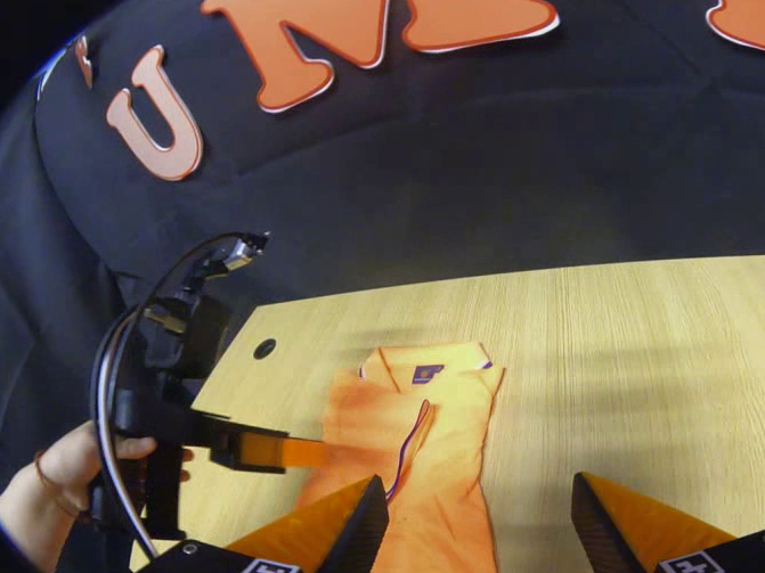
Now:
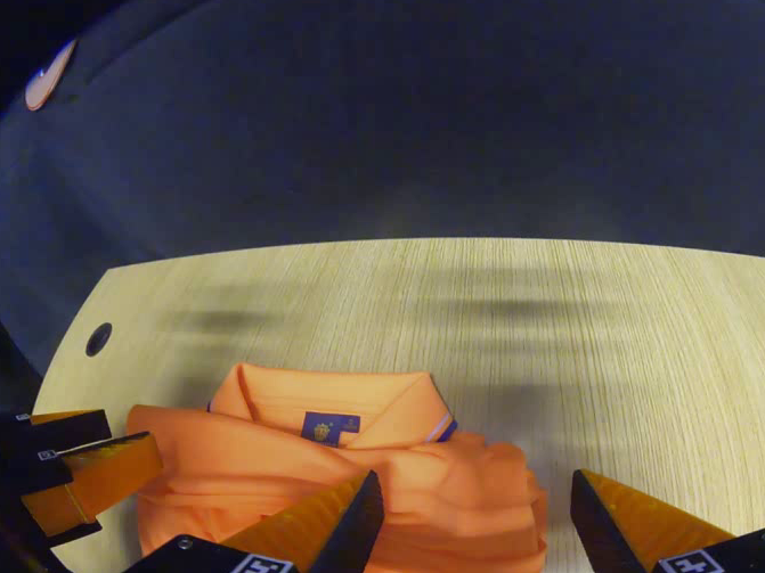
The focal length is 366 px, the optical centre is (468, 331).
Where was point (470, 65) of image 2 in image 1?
[478, 185]
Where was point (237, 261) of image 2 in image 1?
[365, 296]
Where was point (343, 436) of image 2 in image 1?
[435, 374]
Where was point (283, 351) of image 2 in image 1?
[402, 340]
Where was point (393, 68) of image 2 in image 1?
[442, 190]
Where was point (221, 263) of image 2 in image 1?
[353, 297]
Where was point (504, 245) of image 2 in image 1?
[525, 275]
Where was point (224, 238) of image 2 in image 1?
[356, 281]
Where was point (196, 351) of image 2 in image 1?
[346, 345]
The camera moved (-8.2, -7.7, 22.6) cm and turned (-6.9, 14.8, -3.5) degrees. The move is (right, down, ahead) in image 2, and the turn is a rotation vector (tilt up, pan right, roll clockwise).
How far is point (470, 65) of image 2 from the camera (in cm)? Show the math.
Same point in image 1: (478, 185)
Lens distortion: too large to triangulate
Depth: about 17.0 cm
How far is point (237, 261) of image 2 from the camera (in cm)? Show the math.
Same point in image 1: (365, 296)
Lens distortion: too large to triangulate
Depth: about 35.8 cm
